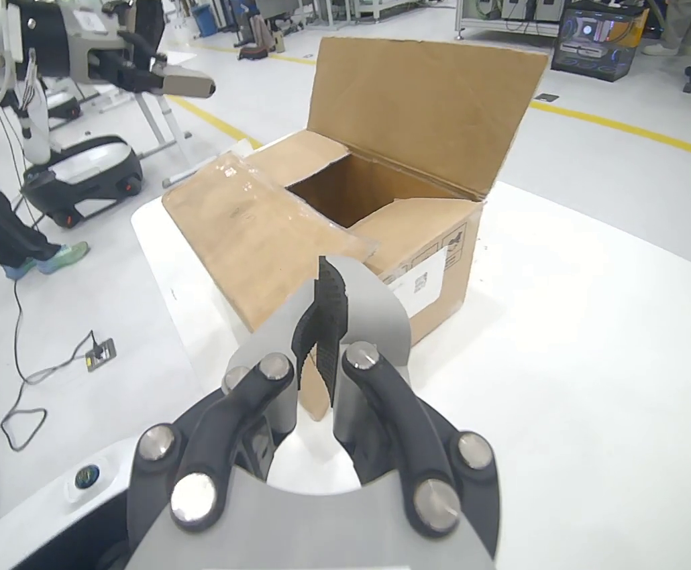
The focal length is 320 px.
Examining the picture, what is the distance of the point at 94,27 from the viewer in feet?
0.753

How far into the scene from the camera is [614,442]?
30.3 centimetres

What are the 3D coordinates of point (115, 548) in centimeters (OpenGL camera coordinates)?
(-44.6, -51.4, -56.2)

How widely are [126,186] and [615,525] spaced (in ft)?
8.165

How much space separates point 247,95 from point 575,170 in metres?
2.821

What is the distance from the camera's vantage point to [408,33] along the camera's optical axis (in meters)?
3.546

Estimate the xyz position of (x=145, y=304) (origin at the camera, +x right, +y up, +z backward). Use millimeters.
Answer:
(-891, -87, -1354)

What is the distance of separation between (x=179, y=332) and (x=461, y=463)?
0.480 meters

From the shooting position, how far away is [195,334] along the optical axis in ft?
1.494

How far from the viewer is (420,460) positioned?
0.065 metres

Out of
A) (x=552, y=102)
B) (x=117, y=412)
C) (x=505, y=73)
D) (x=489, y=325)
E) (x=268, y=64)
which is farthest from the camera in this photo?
(x=268, y=64)

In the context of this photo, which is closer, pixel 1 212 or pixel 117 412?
pixel 117 412

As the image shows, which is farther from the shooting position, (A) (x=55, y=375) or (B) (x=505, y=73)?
(A) (x=55, y=375)

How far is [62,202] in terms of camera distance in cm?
173.7

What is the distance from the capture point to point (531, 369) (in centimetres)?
36.2

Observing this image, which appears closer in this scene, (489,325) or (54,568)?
(489,325)

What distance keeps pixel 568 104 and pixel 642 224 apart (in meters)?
1.165

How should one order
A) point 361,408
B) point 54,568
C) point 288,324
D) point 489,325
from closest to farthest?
point 361,408
point 288,324
point 489,325
point 54,568

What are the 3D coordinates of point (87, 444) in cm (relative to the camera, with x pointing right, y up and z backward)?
(-84.6, -52.4, -96.6)

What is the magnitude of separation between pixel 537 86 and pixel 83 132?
4318mm

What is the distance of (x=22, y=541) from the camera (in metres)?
0.527

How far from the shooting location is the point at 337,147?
421 millimetres

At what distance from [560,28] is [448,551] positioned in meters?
3.312
